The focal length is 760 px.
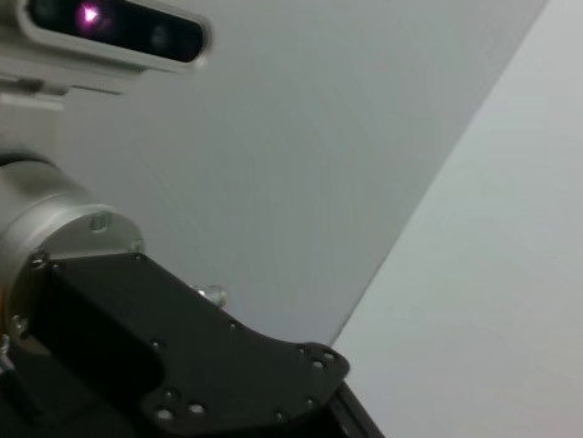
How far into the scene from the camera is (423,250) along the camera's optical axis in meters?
0.766

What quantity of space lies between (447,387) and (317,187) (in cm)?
22.6

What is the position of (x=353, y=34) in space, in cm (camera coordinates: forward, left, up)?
(70.8, -5.8, 17.3)

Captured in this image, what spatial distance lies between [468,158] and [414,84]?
9.5 cm

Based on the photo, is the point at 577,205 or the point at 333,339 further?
the point at 333,339

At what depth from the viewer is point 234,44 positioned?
0.662 m

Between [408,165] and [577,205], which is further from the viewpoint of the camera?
[408,165]

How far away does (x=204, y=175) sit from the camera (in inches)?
27.16

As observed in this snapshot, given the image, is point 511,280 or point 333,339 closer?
point 511,280

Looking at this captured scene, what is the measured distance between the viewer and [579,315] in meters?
0.599

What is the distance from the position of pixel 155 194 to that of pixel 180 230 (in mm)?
44

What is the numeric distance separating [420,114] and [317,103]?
121 mm

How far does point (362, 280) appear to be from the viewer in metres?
0.808

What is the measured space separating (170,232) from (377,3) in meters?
0.287

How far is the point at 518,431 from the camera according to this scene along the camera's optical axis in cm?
59.7

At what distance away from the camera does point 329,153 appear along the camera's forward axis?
0.739 meters

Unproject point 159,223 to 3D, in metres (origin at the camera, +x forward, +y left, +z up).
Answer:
(0.686, 0.119, -0.004)

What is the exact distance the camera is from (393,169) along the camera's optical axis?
77.8cm

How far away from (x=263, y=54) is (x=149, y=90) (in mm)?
107

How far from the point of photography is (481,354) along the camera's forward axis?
2.153ft

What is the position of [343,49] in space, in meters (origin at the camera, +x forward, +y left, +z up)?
(0.708, -0.049, 0.159)
